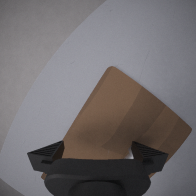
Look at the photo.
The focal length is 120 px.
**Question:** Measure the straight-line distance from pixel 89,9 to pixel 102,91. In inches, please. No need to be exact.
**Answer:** 33in.

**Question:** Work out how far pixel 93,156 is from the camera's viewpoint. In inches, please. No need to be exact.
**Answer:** 7in.

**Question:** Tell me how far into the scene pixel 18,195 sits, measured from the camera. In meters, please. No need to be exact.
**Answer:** 1.21m.

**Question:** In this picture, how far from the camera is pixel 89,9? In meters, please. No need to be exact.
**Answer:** 0.69m.

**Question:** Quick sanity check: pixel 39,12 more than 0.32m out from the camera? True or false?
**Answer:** True.

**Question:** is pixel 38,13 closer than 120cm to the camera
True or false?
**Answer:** True.

